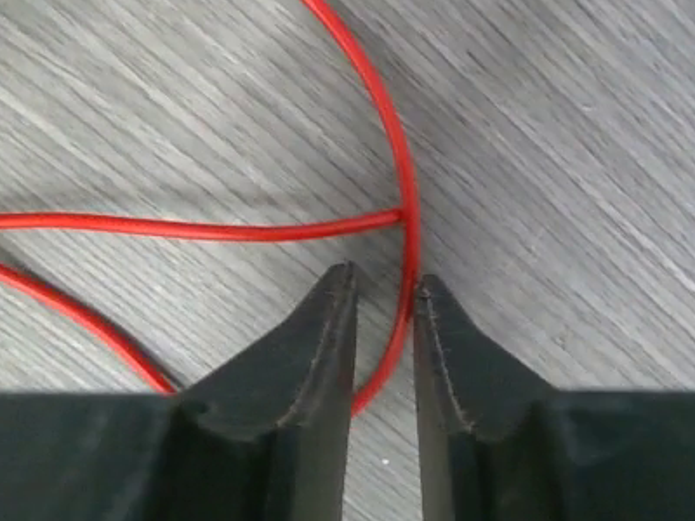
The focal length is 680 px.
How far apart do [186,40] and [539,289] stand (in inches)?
3.62

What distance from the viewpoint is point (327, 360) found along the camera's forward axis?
9.6 cm

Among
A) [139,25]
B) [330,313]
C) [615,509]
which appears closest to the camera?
[615,509]

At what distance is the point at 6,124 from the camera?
0.145m

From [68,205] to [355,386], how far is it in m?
0.075

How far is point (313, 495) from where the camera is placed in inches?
2.88

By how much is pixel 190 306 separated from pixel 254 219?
0.084 feet

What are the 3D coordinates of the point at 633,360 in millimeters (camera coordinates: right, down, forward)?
(66, 23, 155)

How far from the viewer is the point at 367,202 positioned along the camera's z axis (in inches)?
5.75

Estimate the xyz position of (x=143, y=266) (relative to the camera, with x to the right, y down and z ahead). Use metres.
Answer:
(-0.045, 0.001, 0.154)

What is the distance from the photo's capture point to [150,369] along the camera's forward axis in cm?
16.1

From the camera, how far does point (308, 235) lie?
14.5 centimetres

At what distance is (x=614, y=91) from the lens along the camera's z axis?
134 mm

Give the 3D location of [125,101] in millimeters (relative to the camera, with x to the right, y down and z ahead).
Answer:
(-46, -33, 142)

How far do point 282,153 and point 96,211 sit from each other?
0.043 metres

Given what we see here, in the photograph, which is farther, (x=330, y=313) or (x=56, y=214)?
(x=56, y=214)

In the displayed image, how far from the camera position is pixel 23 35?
0.454ft

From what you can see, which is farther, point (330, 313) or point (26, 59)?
point (26, 59)

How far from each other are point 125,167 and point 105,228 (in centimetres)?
1.4

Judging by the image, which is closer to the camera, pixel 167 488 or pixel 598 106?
pixel 167 488

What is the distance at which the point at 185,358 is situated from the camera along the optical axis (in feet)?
0.529

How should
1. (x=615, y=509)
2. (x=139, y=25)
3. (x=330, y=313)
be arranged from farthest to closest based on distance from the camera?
(x=139, y=25), (x=330, y=313), (x=615, y=509)

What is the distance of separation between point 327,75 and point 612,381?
9.5 centimetres
